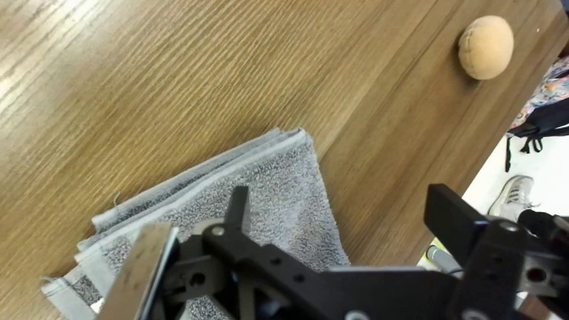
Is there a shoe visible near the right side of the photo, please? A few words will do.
Yes, there is.
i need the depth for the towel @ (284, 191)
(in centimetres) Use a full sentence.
The camera is separated from the towel @ (284, 191) by 24cm.
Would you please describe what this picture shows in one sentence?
Black gripper jaws are seen over a brown wood-grain table with a folded grey towel and a small tan rounded object on it, while a shoe and other items are visible beyond the table's edge.
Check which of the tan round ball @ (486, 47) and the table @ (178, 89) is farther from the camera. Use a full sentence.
Seen from the camera, of the tan round ball @ (486, 47) and the table @ (178, 89) the further one is the tan round ball.
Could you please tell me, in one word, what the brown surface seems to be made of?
Wood
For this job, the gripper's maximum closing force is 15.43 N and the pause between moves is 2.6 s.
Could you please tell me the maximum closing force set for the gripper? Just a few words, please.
It is 15.43 N.
